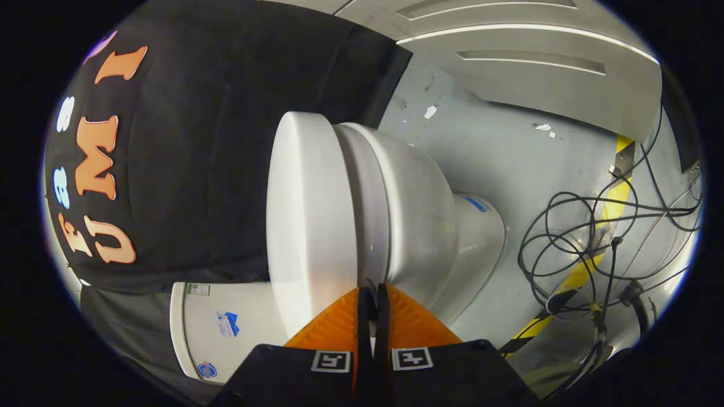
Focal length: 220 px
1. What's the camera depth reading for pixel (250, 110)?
69.6 centimeters
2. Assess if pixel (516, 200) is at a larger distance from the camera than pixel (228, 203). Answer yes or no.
no
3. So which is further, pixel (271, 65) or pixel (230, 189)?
pixel (230, 189)
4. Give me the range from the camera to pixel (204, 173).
71.7 centimeters
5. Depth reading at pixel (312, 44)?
65.8 centimeters
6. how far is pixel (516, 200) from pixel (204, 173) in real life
101.7 centimeters
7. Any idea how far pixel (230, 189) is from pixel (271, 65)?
58.4 centimeters
